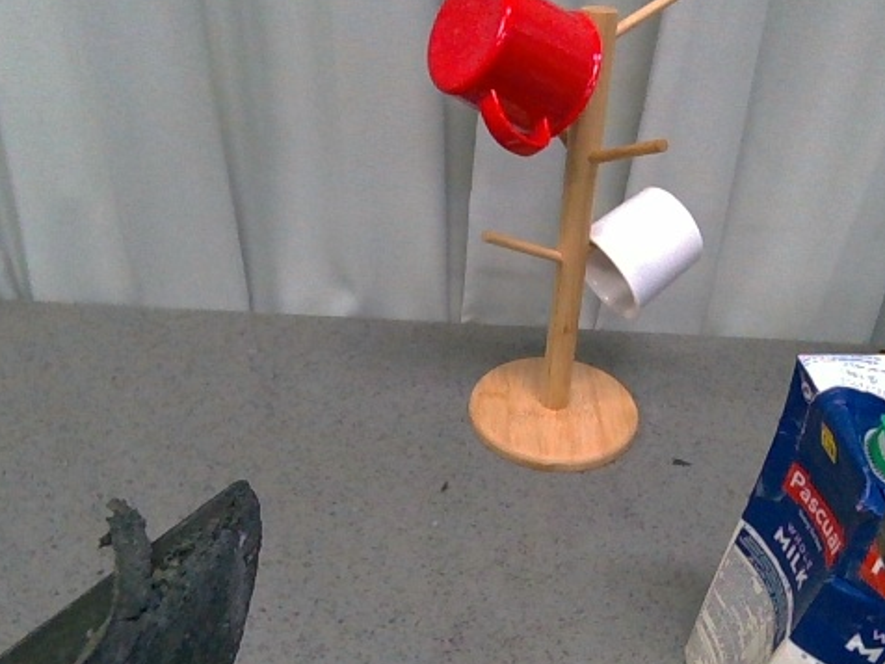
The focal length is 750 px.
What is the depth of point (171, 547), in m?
0.081
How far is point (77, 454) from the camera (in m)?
0.513
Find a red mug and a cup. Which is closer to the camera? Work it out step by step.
Red mug: at (515, 54), depth ≈ 36.9 cm
Cup: at (647, 240), depth ≈ 49.4 cm
Compare the depths: 36.9 < 49.4
Closer to the camera: red mug
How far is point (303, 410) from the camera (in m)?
0.568
